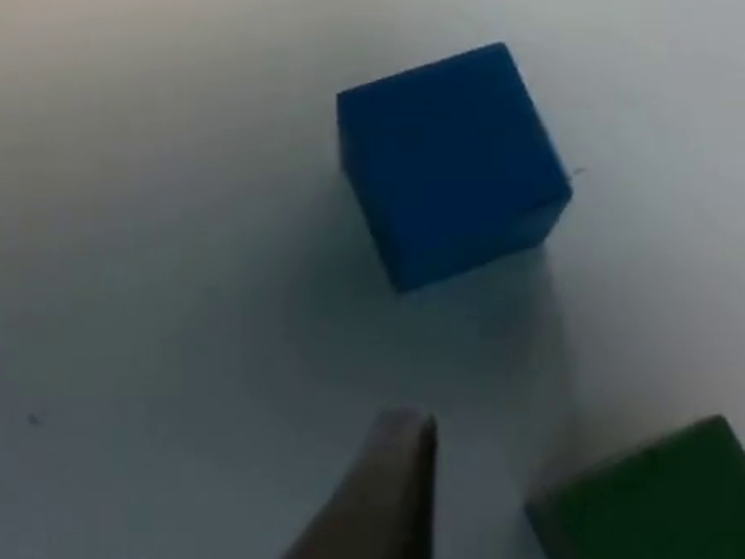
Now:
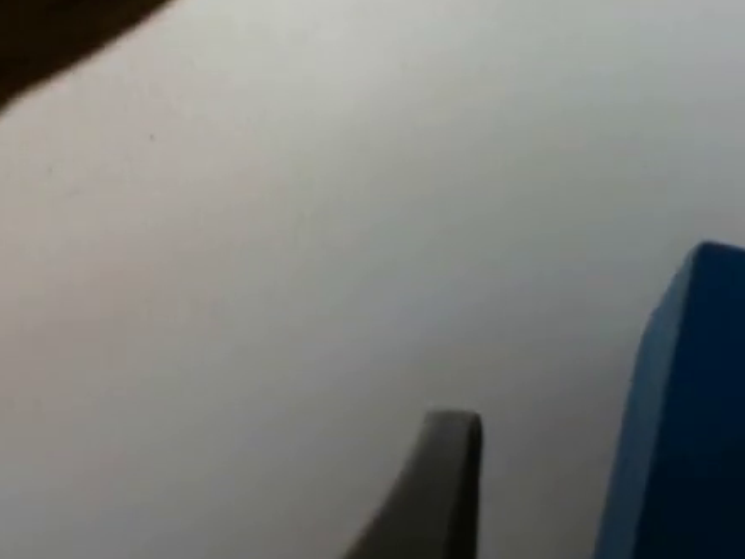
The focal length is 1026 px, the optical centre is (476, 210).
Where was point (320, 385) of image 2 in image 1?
[210, 46]
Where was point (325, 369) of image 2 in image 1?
[214, 38]
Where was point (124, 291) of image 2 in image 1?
out of view
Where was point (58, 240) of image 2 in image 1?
out of view
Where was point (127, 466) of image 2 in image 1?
[98, 71]
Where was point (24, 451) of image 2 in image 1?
[41, 56]
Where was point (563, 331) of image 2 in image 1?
[351, 37]
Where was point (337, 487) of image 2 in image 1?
[214, 97]
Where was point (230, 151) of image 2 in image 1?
out of view
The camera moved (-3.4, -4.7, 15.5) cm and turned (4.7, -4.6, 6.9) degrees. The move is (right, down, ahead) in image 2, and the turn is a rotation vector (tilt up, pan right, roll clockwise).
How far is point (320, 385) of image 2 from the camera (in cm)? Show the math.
Match in image 1: (210, 46)
Lens distortion: small
Without the rotation = (210, 46) rotated by (-4.7, 4.6, -6.9) degrees = (286, 161)
Shift in y = 161 - 385 = -224 px
Pixels from centre = 161 - 210 = -49 px
Depth = (focal length * move down - pixels from centre * move ahead) / shift = (1026 * (-4.7) - (-49) * 15.5) / (-224) = (-4822.2 - (-759.5)) / (-224) = -4062.7 / (-224) = 18.1 cm
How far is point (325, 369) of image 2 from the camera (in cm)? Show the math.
Match in image 1: (214, 38)
Lens distortion: small
Without the rotation = (214, 38) rotated by (-4.7, 4.6, -6.9) degrees = (289, 152)
Shift in y = 152 - 369 = -217 px
Pixels from centre = 152 - 210 = -58 px
Depth = (focal length * move down - pixels from centre * move ahead) / shift = (1026 * (-4.7) - (-58) * 15.5) / (-217) = (-4822.2 - (-899)) / (-217) = -3923.2 / (-217) = 18.1 cm
